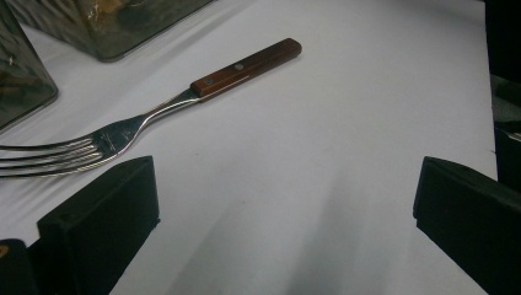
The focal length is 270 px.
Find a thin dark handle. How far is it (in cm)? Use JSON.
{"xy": [272, 57], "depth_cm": 20.2}
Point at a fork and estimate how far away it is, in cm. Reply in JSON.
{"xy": [73, 156], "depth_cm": 14.1}
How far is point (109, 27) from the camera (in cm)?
17.6
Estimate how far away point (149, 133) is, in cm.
15.7
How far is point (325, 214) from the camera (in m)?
0.138
